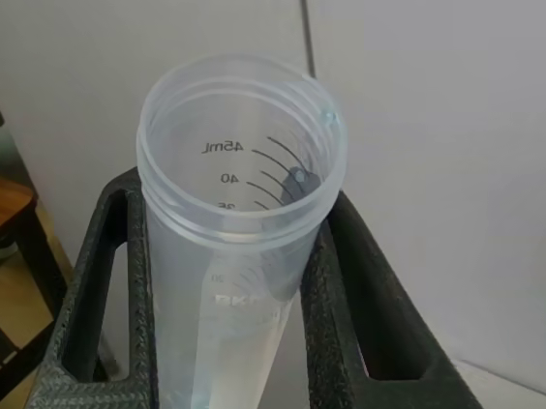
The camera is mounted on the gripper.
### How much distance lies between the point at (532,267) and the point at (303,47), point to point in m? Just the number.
0.191

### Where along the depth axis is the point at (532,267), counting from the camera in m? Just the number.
0.401

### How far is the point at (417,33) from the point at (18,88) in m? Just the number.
0.439

